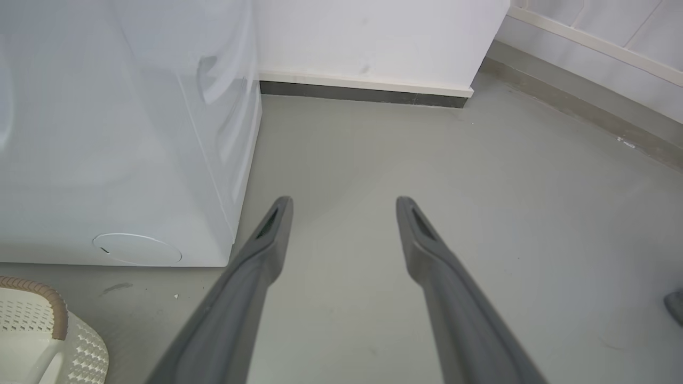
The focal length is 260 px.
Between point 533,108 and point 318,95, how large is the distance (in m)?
0.818

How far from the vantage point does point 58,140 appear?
0.217 metres

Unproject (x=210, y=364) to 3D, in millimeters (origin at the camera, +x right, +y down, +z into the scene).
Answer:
(-27, 37, 54)

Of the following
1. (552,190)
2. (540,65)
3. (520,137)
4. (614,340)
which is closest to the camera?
(614,340)

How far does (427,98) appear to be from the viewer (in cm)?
88.5

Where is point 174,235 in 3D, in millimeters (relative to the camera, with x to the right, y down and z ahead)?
(-225, 61, 352)

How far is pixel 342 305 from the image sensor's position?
446 millimetres

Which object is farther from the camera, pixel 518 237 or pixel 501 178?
pixel 501 178

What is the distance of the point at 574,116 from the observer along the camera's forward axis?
98.4 centimetres

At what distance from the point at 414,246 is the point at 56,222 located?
0.437 m

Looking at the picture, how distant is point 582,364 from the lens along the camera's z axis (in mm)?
422

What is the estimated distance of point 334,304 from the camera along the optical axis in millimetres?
446

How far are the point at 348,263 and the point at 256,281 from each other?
442 mm

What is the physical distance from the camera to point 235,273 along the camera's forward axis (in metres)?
0.074

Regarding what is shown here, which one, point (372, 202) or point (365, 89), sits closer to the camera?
point (372, 202)

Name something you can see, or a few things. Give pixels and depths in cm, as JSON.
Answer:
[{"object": "basket", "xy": [53, 304], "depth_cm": 26.0}, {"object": "white washing machine", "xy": [106, 134], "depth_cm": 21.8}]

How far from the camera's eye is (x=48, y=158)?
231 millimetres

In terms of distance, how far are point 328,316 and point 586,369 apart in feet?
1.463
